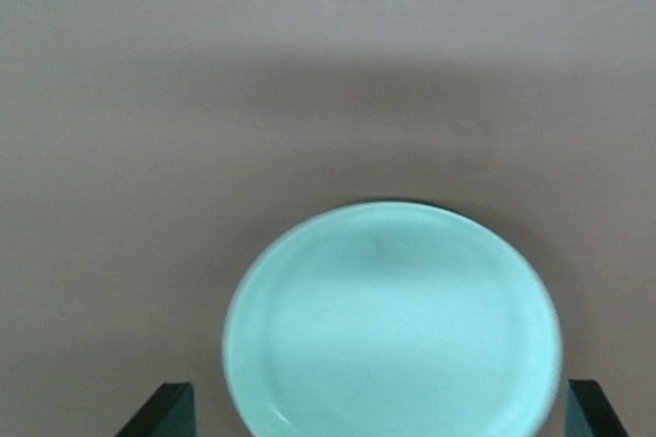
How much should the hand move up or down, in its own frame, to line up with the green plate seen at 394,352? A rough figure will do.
3 in down.
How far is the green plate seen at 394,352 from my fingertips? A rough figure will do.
8 in.
